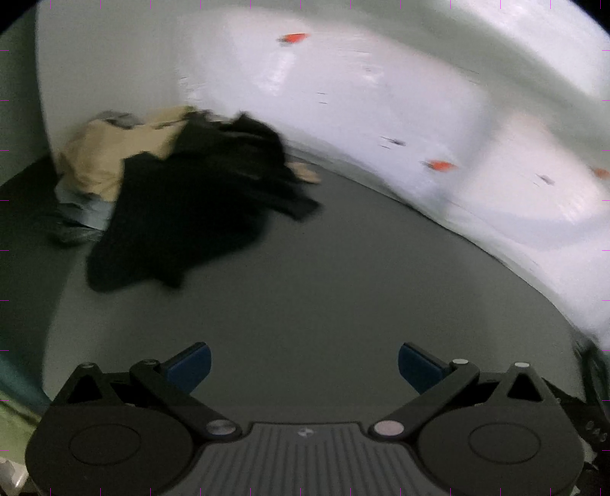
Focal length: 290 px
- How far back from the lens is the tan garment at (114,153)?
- It's about 37.3 centimeters away.
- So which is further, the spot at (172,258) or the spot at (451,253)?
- The farther one is the spot at (451,253).
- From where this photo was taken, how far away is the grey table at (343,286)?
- 46.1 centimeters or so.
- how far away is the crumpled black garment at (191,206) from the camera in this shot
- It's 40.7 centimeters away.
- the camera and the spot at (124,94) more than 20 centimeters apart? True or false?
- True
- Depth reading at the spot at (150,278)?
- Estimated at 37.8 centimeters.
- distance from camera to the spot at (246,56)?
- It's 55.7 centimeters away.
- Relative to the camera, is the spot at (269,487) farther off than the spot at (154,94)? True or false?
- False
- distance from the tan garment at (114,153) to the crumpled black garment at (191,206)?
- Around 18.2 centimeters, point to point.
